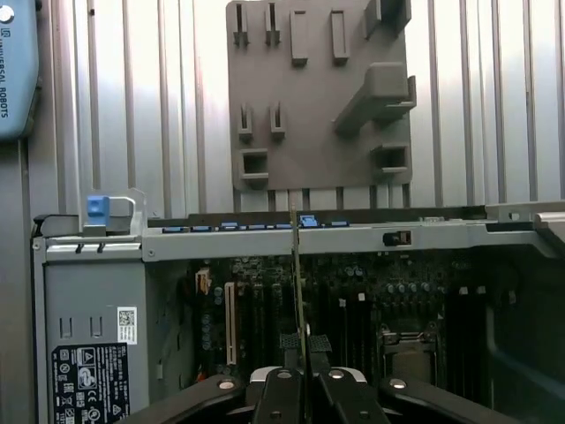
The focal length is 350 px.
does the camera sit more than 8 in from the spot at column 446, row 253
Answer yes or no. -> Yes
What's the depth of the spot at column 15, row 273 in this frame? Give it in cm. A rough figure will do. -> Estimated at 39 cm.
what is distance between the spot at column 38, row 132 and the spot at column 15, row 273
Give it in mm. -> My estimate is 161 mm.
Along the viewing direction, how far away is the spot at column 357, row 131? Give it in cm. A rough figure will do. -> It's about 40 cm away.
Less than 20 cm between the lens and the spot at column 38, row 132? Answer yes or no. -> No
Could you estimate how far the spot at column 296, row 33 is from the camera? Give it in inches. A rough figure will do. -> Close to 15 in.
